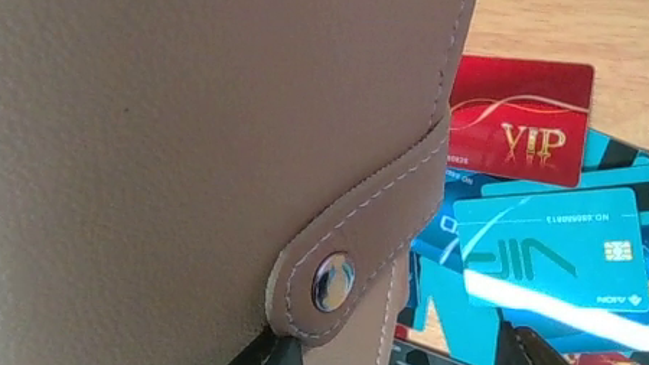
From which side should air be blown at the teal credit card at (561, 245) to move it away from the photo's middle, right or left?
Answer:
left
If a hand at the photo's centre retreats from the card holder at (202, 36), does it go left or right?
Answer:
right
